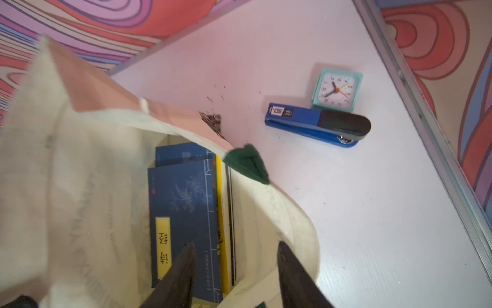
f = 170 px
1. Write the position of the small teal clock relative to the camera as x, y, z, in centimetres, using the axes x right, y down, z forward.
[15.8, -9.0, 28.1]
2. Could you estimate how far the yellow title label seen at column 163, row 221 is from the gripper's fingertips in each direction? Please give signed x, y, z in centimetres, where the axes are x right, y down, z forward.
[-11.6, 4.6, 16.7]
